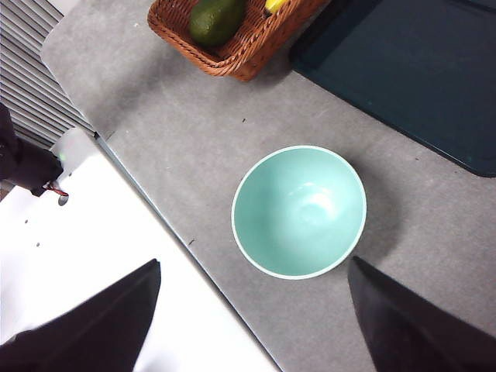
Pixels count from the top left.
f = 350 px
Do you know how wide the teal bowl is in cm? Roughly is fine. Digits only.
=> 12
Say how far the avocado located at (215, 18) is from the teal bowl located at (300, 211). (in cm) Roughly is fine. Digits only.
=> 27
